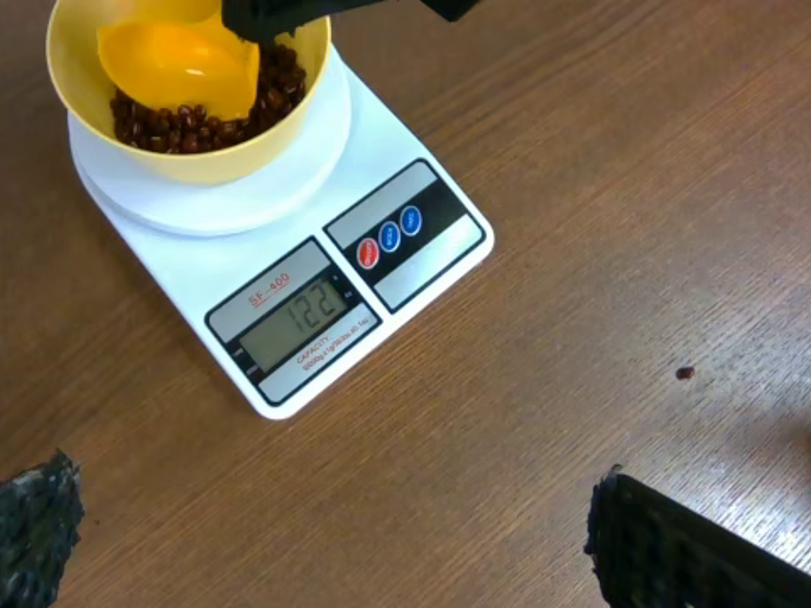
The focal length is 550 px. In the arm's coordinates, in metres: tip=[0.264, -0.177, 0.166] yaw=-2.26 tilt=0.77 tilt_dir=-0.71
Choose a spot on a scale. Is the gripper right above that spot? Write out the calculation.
Scale: at (311, 321)
Going straight down, the gripper lands at: (331, 488)
Error right in the picture ≈ -0.012 m
Error up in the picture ≈ 0.077 m
Picture right, in the arm's axes = (cos(yaw), sin(yaw)) = (cos(-2.26), sin(-2.26)) = (-0.636, -0.772)
Picture up, in the arm's axes = (-sin(yaw), cos(yaw)) = (0.772, -0.636)
Move = error right × picture right + error up × picture up = -0.012 × (-0.636, -0.772) + 0.077 × (0.772, -0.636) = (0.067, -0.040) m
New position = tip + move = (0.264, -0.177) + (0.067, -0.040) = (0.331, -0.217) m
Distance to move = √(0.067² + (-0.040)²) = 0.078 m
Lined up (within 0.02 m)? 0.078 ≥ 0.02, so no
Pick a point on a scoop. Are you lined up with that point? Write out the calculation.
Scoop: at (178, 59)
Going straight down, the gripper lands at: (331, 488)
Error right in the picture ≈ -0.069 m
Error up in the picture ≈ 0.171 m
Picture right, in the arm's axes = (cos(yaw), sin(yaw)) = (cos(-2.26), sin(-2.26)) = (-0.636, -0.772)
Picture up, in the arm's axes = (-sin(yaw), cos(yaw)) = (0.772, -0.636)
Move = error right × picture right + error up × picture up = -0.069 × (-0.636, -0.772) + 0.171 × (0.772, -0.636) = (0.176, -0.055) m
New position = tip + move = (0.264, -0.177) + (0.176, -0.055) = (0.440, -0.232) m
Distance to move = √(0.176² + (-0.055)²) = 0.184 m
Lined up (within 0.02 m)? 0.184 ≥ 0.02, so no
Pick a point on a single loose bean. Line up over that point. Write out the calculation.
Single loose bean: at (681, 372)
Going straight down, the gripper lands at: (331, 488)
Error right in the picture ≈ 0.184 m
Error up in the picture ≈ 0.060 m
Picture right, in the arm's axes = (cos(yaw), sin(yaw)) = (cos(-2.26), sin(-2.26)) = (-0.636, -0.772)
Picture up, in the arm's axes = (-sin(yaw), cos(yaw)) = (0.772, -0.636)
Move = error right × picture right + error up × picture up = 0.184 × (-0.636, -0.772) + 0.060 × (0.772, -0.636) = (-0.071, -0.180) m
New position = tip + move = (0.264, -0.177) + (-0.071, -0.180) = (0.193, -0.357) m
Distance to move = √((-0.071)² + (-0.180)²) = 0.193 m
Lined up already (within 0.02 m)? 0.193 ≥ 0.02, so no
